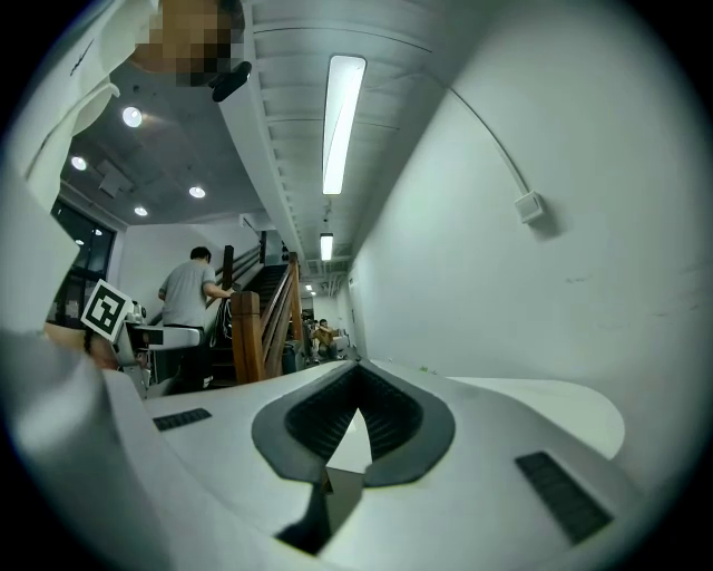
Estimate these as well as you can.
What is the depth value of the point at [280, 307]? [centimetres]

~197.6 centimetres

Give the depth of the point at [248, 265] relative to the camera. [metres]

~3.954 metres

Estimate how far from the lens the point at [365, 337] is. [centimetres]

~312.1 centimetres

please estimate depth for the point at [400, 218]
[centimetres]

~146.9 centimetres

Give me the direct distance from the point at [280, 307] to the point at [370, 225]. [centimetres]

~166.2 centimetres

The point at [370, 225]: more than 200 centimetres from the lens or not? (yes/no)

yes

